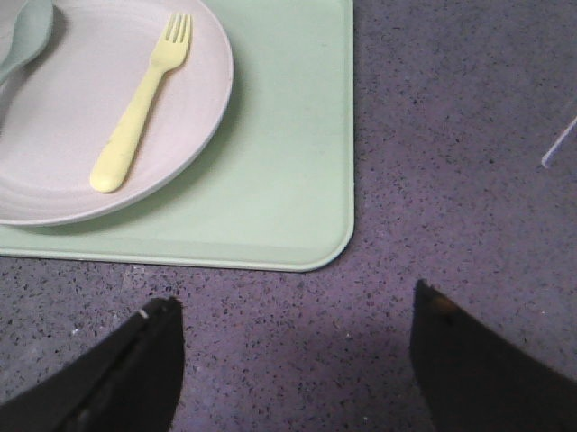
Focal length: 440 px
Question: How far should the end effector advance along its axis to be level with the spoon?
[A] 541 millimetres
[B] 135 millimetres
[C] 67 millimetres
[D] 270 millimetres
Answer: [D]

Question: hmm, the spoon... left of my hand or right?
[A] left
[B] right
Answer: [A]

